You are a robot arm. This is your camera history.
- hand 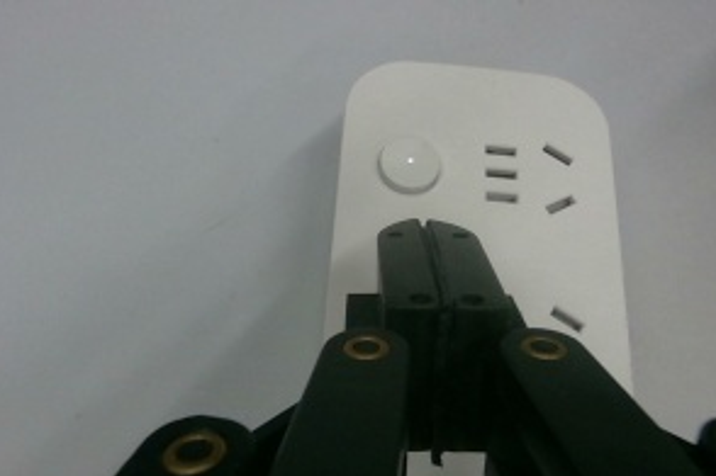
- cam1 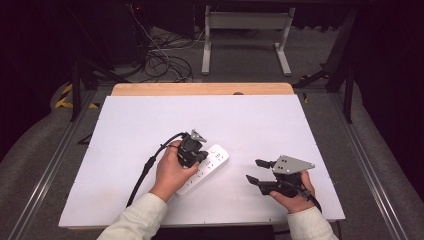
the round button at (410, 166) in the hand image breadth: 0.6 inches.
